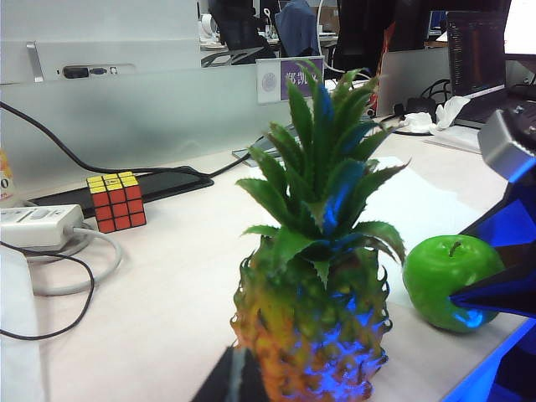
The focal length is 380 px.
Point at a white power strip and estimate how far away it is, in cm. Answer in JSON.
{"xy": [34, 228], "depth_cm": 41.4}
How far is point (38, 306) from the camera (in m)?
0.362
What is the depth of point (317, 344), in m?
0.207
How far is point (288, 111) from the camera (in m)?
0.840
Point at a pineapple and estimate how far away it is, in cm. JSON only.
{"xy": [311, 317], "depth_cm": 20.3}
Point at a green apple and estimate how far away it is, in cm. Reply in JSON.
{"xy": [444, 264], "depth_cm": 30.4}
